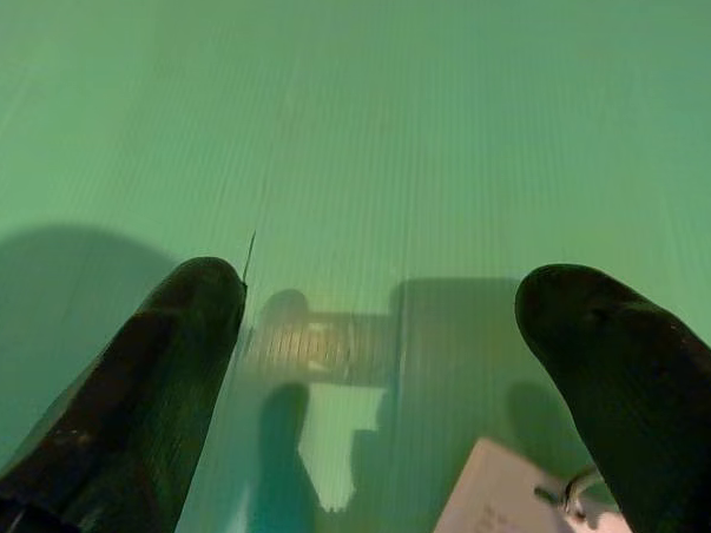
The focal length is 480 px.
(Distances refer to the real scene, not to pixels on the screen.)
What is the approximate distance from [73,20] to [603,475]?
0.891 ft

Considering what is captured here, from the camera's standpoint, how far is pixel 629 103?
7.27 inches

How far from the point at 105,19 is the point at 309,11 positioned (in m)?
0.10

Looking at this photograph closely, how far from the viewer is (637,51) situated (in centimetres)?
19.7

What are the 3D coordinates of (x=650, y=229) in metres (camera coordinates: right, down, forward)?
(0.099, -0.012, 0.160)

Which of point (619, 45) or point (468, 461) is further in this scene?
point (619, 45)

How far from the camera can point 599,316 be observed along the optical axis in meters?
0.08

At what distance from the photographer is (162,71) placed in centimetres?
20.3

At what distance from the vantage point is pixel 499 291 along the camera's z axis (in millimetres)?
152

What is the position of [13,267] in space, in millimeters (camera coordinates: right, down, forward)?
(-118, 0, 164)

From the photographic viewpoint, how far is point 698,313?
14.7cm

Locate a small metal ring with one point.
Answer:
[572, 495]

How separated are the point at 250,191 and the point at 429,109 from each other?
77 mm

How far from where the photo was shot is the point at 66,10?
8.92 inches

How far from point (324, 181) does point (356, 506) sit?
10.6 cm

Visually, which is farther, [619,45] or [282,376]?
[619,45]

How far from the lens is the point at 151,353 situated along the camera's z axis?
6.7cm

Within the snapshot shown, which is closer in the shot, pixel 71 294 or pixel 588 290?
pixel 588 290
